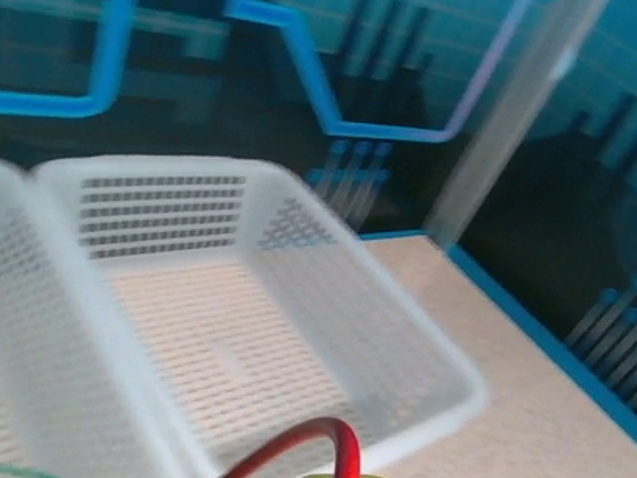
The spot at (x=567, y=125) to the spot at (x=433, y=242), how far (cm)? 25.2 centimetres
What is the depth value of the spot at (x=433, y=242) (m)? 0.927 metres
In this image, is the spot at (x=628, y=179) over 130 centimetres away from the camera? No
